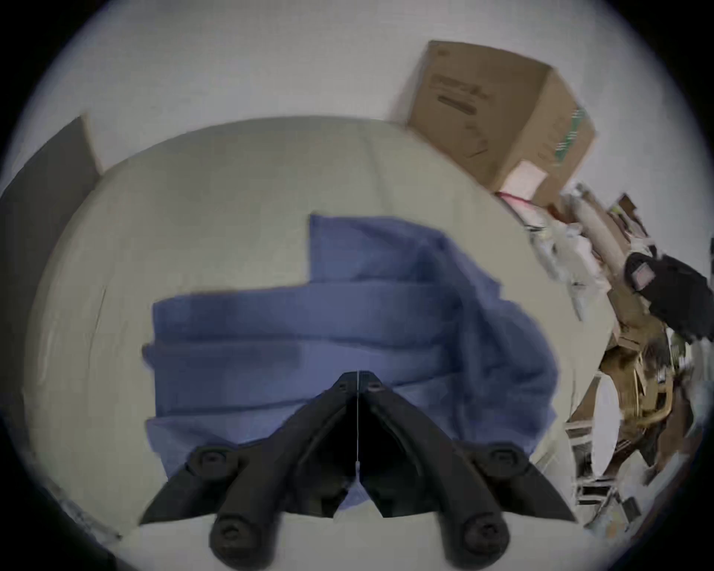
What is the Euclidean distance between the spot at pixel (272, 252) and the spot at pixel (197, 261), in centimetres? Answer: Best guess: 11.4 cm.
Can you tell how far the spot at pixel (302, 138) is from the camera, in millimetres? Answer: Estimated at 522 mm.
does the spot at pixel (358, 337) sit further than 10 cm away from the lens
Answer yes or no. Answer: yes
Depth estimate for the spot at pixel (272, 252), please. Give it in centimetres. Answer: Around 26.7 cm.
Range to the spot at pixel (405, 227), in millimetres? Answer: I'd say 322 mm.
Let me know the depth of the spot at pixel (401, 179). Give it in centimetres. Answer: It's 44.0 cm away.
